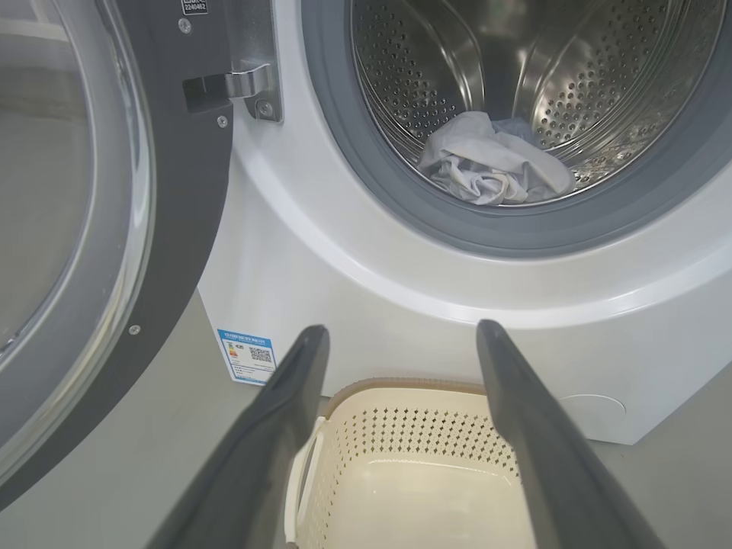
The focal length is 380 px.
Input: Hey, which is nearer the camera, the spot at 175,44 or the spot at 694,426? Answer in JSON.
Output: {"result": "spot at 175,44"}
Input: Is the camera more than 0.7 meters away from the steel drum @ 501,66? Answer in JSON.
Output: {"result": false}
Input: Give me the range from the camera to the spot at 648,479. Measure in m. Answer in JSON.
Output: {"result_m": 0.427}
